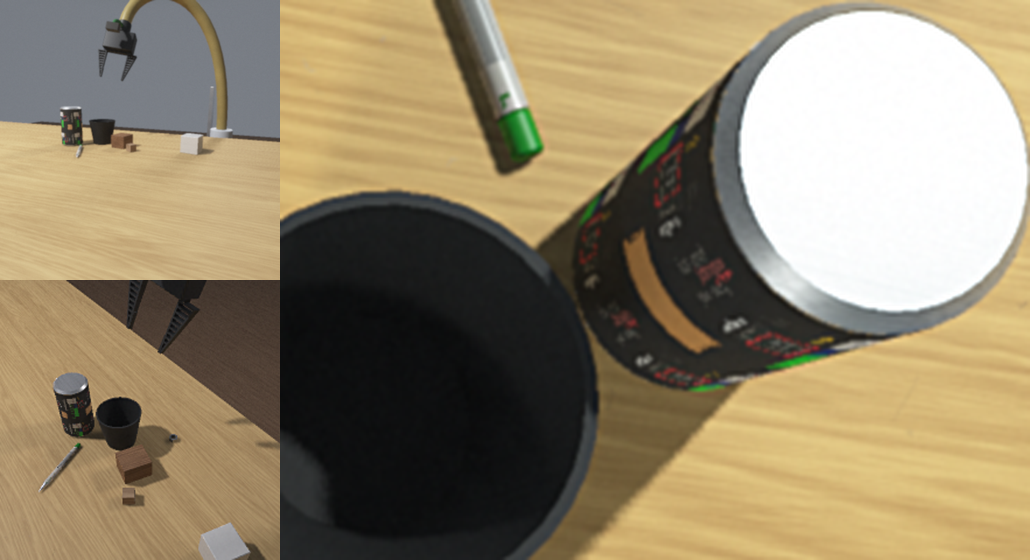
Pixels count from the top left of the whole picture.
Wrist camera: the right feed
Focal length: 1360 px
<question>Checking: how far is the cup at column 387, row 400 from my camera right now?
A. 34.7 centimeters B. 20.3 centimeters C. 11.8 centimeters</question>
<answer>A</answer>
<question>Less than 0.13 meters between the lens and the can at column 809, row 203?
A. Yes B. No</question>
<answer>B</answer>
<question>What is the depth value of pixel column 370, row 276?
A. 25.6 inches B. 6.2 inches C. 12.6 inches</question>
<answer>C</answer>
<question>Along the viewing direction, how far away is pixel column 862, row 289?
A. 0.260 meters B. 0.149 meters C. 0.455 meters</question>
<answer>A</answer>
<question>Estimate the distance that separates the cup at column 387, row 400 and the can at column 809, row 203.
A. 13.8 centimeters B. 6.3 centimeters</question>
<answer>A</answer>
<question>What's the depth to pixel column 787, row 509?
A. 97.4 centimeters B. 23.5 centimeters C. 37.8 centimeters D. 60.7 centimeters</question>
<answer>C</answer>
